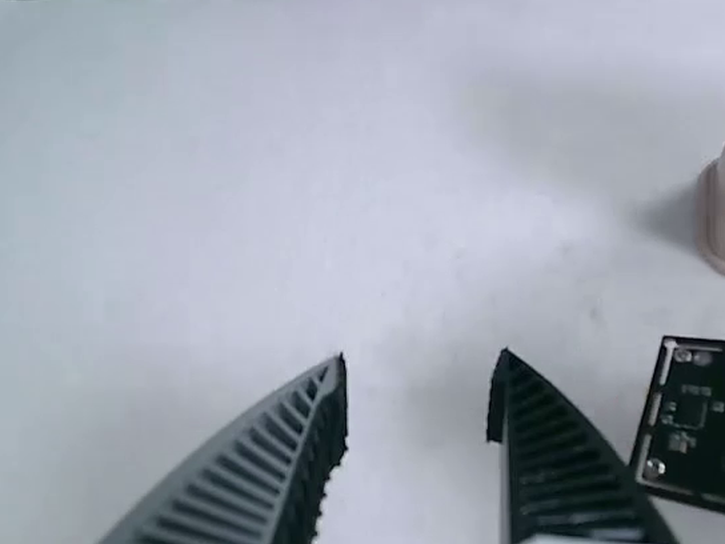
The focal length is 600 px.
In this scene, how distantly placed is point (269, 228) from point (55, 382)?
12.6 cm

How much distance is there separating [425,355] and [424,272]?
0.04 meters

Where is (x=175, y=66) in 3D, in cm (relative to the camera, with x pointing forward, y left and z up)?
(41.6, 12.9, 14.2)

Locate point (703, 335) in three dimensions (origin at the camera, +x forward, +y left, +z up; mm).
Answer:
(247, -141, -26)

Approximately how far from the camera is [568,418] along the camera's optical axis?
0.10 meters

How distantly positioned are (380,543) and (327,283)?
0.393 feet

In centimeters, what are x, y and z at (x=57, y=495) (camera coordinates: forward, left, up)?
(26.3, 12.9, -9.5)

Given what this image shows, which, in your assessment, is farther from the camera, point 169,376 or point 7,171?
point 7,171

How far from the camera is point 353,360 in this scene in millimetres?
271

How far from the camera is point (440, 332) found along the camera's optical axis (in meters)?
0.27

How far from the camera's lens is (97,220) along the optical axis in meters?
0.35

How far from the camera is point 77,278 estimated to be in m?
0.33

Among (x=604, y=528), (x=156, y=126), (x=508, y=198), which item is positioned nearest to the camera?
(x=604, y=528)

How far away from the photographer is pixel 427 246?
11.70 inches

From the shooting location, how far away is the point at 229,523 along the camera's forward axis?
8.5cm

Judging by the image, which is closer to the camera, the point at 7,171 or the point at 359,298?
the point at 359,298

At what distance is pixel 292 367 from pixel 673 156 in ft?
0.71

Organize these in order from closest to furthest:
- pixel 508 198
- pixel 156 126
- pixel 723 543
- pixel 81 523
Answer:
pixel 723 543 → pixel 81 523 → pixel 508 198 → pixel 156 126

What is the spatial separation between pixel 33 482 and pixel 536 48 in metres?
0.35

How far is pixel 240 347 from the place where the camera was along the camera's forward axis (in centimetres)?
28.6

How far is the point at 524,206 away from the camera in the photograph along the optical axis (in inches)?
11.81

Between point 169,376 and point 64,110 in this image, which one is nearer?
point 169,376

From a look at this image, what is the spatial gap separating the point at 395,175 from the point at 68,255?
0.18 m
